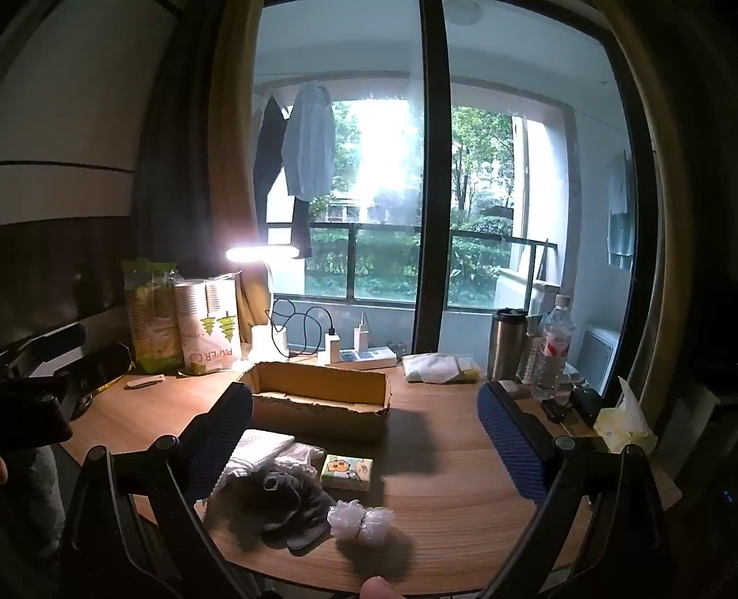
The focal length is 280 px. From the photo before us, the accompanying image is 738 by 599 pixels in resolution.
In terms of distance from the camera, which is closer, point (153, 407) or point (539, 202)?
point (153, 407)

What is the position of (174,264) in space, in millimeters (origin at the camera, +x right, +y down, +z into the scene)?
(-438, -84, 544)

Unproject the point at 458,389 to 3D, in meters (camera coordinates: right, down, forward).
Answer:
(0.206, 0.194, 0.582)

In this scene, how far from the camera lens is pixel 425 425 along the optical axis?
0.46 m

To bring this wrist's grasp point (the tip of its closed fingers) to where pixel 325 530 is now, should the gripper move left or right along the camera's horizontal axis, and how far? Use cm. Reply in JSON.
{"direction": "left", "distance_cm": 4.6}

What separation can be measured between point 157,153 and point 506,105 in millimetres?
1848

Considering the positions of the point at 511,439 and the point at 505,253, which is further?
the point at 505,253

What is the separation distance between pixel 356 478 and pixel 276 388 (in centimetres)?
28.5

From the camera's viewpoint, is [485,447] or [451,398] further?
[451,398]

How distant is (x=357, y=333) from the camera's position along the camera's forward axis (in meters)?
0.72

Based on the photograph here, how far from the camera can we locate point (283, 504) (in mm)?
260

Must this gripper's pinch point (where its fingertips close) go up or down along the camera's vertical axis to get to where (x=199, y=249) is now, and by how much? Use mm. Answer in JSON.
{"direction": "up", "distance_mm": 171}

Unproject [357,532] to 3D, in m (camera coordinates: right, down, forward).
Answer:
(-0.008, 0.244, 0.225)

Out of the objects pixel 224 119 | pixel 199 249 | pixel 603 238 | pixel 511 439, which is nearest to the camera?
pixel 511 439

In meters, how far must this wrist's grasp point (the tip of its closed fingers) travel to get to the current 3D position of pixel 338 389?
0.42

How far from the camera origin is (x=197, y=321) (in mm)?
536

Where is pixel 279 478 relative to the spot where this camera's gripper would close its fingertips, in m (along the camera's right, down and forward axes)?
(-0.103, 0.174, 0.150)

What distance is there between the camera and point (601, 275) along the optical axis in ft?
5.15

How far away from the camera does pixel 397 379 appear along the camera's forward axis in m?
0.63

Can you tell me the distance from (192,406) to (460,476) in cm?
48.2

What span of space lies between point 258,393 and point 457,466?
392 mm

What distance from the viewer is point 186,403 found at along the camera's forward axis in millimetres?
447

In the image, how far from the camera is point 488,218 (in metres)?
1.66

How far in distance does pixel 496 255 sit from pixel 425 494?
6.072ft

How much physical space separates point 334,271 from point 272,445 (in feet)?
2.44

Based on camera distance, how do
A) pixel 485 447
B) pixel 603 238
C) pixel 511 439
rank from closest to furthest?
pixel 511 439 → pixel 485 447 → pixel 603 238

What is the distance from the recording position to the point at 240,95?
0.53 m
